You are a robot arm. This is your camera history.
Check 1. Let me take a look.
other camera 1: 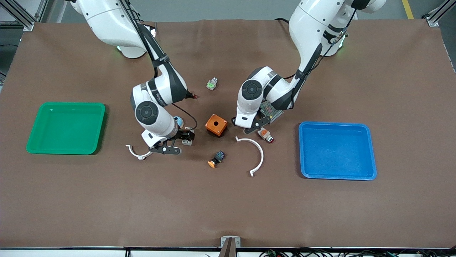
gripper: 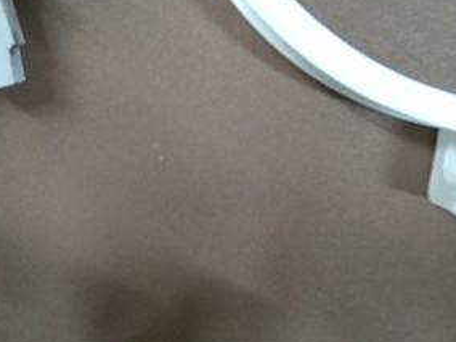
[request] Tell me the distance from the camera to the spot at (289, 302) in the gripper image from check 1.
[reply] about 16.1 cm
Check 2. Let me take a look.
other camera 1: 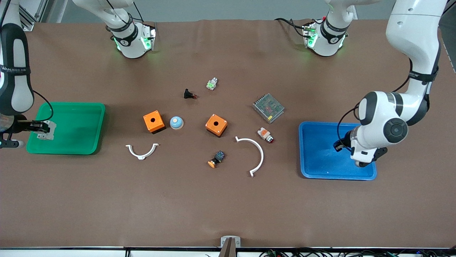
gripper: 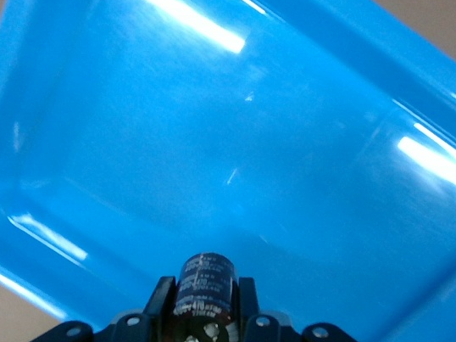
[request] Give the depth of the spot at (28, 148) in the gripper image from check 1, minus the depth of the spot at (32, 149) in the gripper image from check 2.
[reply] -7.4 cm
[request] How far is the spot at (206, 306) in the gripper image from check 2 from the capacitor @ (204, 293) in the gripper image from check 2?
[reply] about 0.7 cm
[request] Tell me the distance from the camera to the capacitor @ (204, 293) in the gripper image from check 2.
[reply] about 13.7 cm
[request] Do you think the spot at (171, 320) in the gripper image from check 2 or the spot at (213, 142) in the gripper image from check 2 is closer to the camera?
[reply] the spot at (171, 320) in the gripper image from check 2
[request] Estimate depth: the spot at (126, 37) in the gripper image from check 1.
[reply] about 14.4 cm
